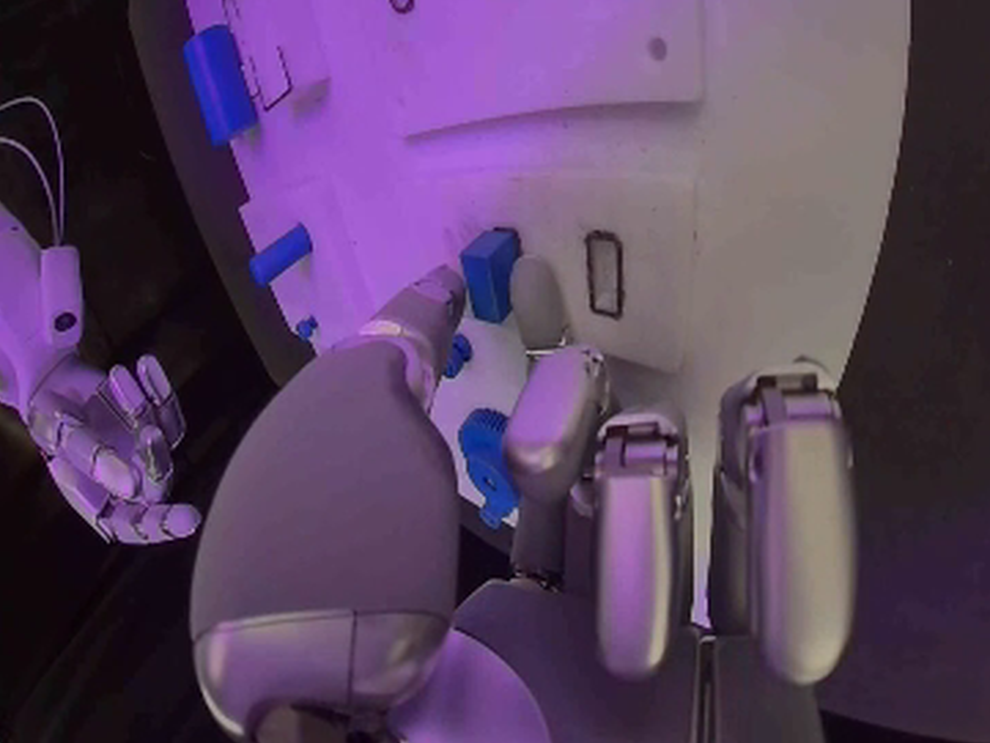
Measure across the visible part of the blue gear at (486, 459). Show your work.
Actual size ≈ 6.8 cm
Edge pixels: (479, 409), (497, 529)
Size in pixels = √((497 − 479)² + (529 − 409)²) = 121 px
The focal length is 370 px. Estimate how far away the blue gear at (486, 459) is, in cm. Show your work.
Distance from the camera = focal length × actual size ÷ size in pixels = 370 × 6.8 ÷ 121 = 20.8 cm
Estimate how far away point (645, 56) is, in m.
0.073
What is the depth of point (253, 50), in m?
0.137
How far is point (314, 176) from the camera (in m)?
0.186
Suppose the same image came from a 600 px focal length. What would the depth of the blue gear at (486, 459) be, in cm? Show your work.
Distance from the camera = focal length × actual size ÷ size in pixels = 600 × 6.8 ÷ 121 = 33.7 cm
